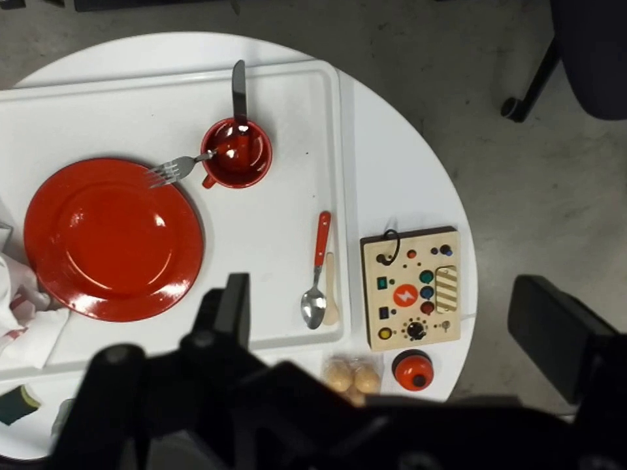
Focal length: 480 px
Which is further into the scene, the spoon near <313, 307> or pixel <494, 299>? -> pixel <494, 299>
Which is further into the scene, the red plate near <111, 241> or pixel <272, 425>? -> the red plate near <111, 241>
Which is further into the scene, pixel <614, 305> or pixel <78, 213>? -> pixel <614, 305>
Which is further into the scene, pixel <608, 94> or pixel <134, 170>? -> pixel <608, 94>
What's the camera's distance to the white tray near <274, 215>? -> 28.3 inches
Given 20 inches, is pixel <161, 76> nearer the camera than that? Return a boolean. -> false
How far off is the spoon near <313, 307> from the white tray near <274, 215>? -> 6.3 inches
